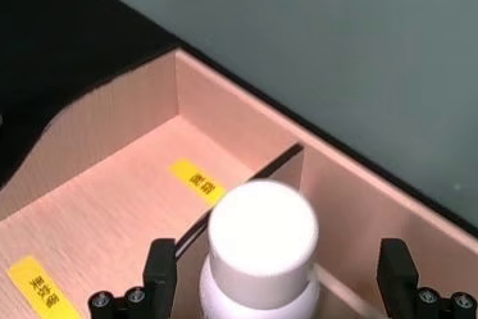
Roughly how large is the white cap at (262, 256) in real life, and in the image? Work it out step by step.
Real span ~ 4.1 cm
Endpoints: (262, 179), (262, 308)
Span in pixels = 308 - 179 = 129 px
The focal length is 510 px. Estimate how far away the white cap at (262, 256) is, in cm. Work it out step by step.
Distance = focal length * real span / span in pixels = 510 * 4.1 / 129 = 16.2 cm
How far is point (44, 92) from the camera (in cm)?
49.5
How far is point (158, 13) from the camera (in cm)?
59.8
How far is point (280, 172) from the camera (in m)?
0.259
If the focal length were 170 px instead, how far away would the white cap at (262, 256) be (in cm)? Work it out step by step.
Distance = focal length * real span / span in pixels = 170 * 4.1 / 129 = 5.4 cm
